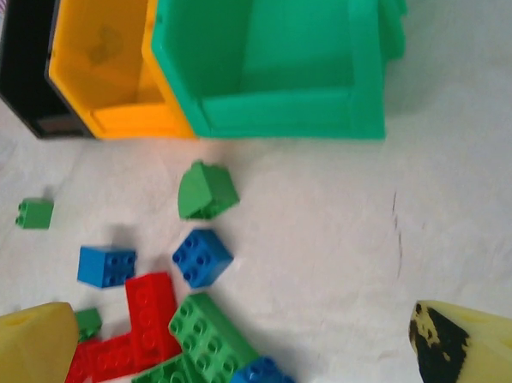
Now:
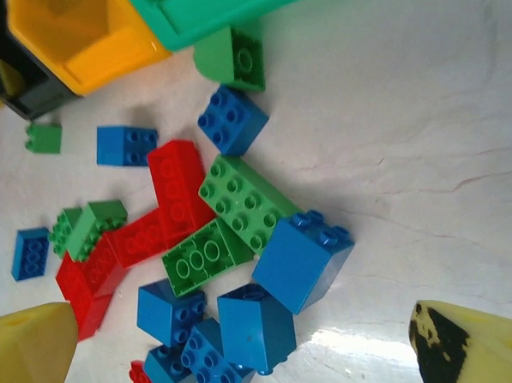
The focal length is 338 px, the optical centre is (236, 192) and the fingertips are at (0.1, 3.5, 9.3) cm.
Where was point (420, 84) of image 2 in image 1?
[351, 266]
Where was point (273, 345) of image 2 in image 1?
out of view
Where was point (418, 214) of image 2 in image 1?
[350, 375]
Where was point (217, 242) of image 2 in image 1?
[183, 375]
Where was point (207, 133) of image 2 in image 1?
[179, 267]
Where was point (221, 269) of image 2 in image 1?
out of view
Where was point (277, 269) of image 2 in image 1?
out of view
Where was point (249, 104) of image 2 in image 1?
[216, 244]
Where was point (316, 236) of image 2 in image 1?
out of view
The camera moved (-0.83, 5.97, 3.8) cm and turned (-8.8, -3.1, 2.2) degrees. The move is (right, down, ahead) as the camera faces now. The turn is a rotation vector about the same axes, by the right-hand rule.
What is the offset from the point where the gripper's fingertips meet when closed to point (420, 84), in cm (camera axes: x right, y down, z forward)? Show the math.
Match in image 1: (351, 266)
Lens distortion: small
With the camera's turn undone = (351, 266) rotated by (8.8, 3.1, -2.2) degrees = (371, 209)
Parallax in y = 209 − 84 = 125 px
Pixels from centre = 209 − 192 = 17 px
Depth = (focal length × move down − pixels from centre × move ahead) ÷ parallax = (338 × 5.97 − 17 × 3.8) ÷ 125 = (2017.86 − 64.6) ÷ 125 = 1953.26 ÷ 125 = 15.6 cm
Right of the camera = (x − centre x) × depth ÷ focal length = (420 − 236) × 15.6 ÷ 338 = 8.5 cm
Down from the camera = (y − centre y) × depth ÷ focal length = (84 − 192) × 15.6 ÷ 338 = -5.0 cm
From the fingertips = (right, down, depth) − fingertips = (8.5, -5.0, 15.6) − (0.1, 3.5, 9.3) = (8.4, -8.5, 6.3) cm
Between the fingers? no
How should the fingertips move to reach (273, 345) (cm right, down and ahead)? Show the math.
Match in image 1: out of view, so can't triangulate
Depth by eye ≈ 18.4 cm
Right of the camera = (x − centre x) × depth ÷ focal length = (273 − 236) × 18.4 ÷ 338 = 2.0 cm
Down from the camera = (y − centre y) × depth ÷ focal length = (345 − 192) × 18.4 ÷ 338 = 8.3 cm
From the fingertips = (right, down, depth) − fingertips = (2.0, 8.3, 18.4) − (0.1, 3.5, 9.3) = (1.9, 4.8, 9.1) cm
Between the fingers? no
